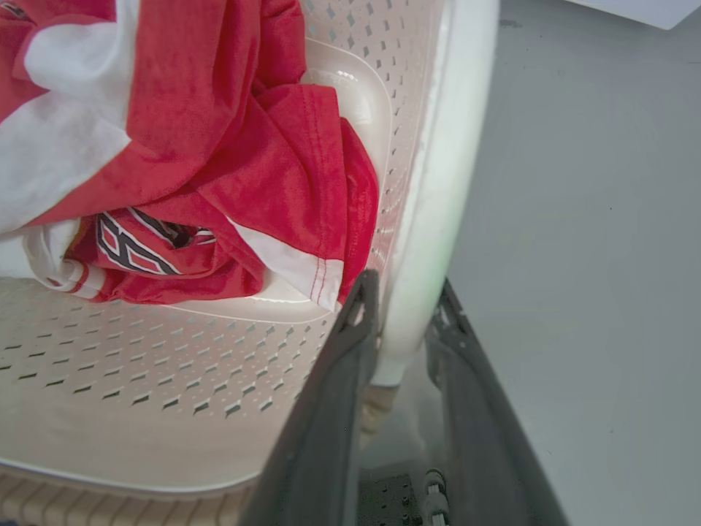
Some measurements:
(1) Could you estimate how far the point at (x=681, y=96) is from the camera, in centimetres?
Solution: Approximately 36.3 centimetres.
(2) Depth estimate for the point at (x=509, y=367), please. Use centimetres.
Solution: Roughly 38.5 centimetres from the viewpoint.
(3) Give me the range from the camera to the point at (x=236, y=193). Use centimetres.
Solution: Depth: 21.4 centimetres.
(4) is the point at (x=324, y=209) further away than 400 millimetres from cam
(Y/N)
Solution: N
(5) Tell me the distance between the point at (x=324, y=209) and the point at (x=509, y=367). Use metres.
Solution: ~0.290 metres
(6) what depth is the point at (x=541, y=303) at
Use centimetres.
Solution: Roughly 38.3 centimetres from the viewpoint.
